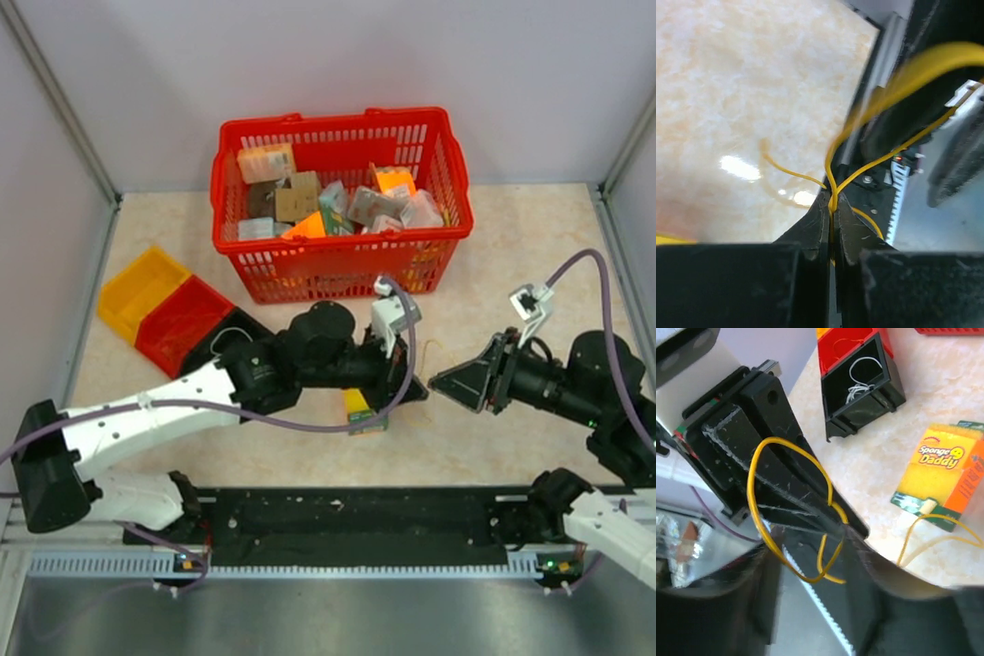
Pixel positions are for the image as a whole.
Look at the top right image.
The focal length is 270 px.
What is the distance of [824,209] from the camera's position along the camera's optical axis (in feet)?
0.38

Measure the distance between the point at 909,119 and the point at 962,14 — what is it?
0.149ft

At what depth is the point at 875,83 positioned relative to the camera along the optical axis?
1.662 feet

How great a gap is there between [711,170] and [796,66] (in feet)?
0.72

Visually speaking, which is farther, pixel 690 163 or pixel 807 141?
pixel 807 141

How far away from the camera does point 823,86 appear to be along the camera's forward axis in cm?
45.7

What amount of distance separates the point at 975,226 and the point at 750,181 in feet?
1.45

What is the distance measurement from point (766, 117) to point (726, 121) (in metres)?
0.06

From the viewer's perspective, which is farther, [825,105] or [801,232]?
[825,105]

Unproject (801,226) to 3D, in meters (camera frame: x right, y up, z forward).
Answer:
(-0.006, -0.022, 0.096)

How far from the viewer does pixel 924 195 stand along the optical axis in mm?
486

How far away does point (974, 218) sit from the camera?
1.710 ft

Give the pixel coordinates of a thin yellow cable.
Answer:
[930, 66]

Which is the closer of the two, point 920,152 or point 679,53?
point 679,53

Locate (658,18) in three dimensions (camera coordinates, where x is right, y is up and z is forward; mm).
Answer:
(-219, 198, 370)

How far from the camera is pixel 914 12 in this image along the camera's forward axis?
0.10 metres

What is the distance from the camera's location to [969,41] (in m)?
0.11

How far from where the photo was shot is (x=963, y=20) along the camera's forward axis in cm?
10.5
